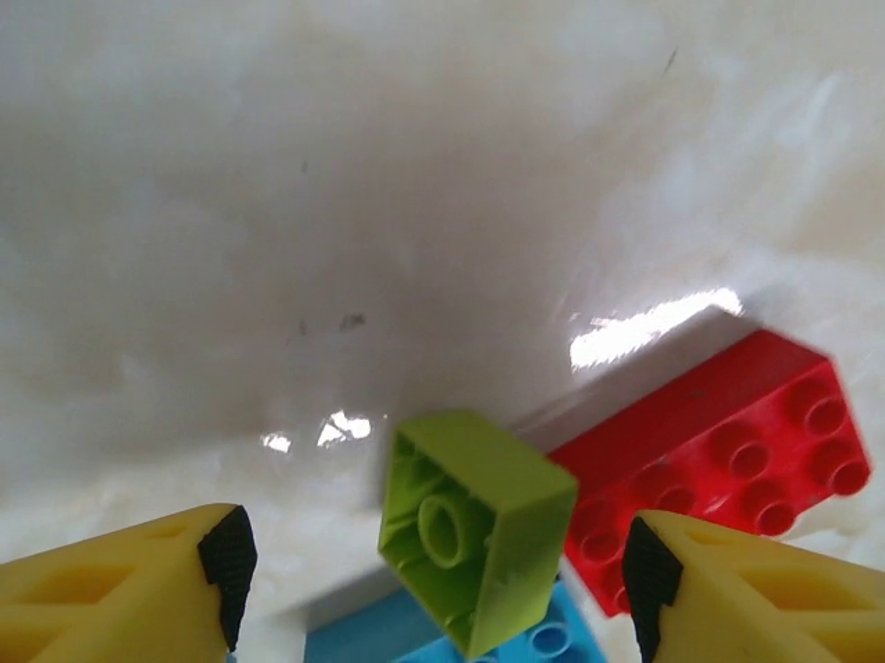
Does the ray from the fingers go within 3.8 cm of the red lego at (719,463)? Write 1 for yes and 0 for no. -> 0
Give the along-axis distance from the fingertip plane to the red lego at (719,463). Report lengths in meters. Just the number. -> 0.013
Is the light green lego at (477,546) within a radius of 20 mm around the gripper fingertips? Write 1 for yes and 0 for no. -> 1
